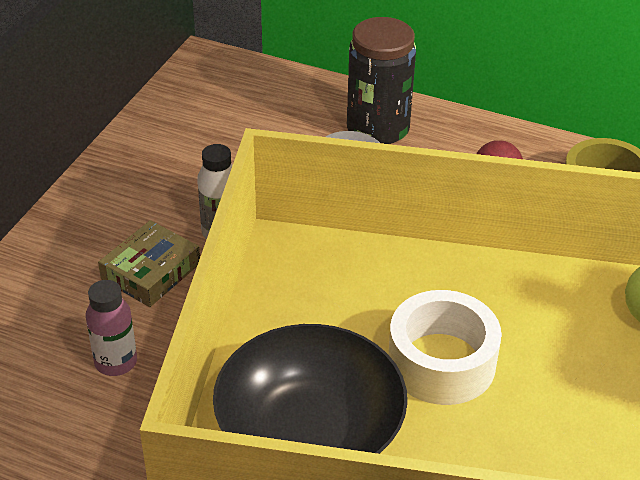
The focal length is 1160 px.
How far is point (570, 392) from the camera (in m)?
1.11
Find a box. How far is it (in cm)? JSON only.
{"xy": [150, 262], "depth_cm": 119.9}
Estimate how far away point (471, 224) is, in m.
1.24
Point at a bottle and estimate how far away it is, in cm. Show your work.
Pixel: (110, 329)
Endpoints: (88, 331), (132, 324)
Size in the image = √((132 - 88)² + (331 - 324)²) = 45 px
Actual size ≈ 4.1 cm
Depth = focal length · actual size / size in the image = 1160 · 4.1 / 45 = 105.7 cm
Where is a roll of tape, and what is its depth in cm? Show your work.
Pixel: (446, 321)
Endpoints: (433, 403), (452, 291)
Size in the image = √((452 - 433)² + (403 - 291)²) = 114 px
Actual size ≈ 11.5 cm
Depth = focal length · actual size / size in the image = 1160 · 11.5 / 114 = 117.0 cm
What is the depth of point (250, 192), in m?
1.23
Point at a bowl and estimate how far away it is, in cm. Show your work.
Pixel: (312, 389)
Endpoints: (220, 370), (406, 397)
Size in the image = √((406 - 220)² + (397 - 370)²) = 188 px
Actual size ≈ 17.2 cm
Depth = focal length · actual size / size in the image = 1160 · 17.2 / 188 = 106.1 cm
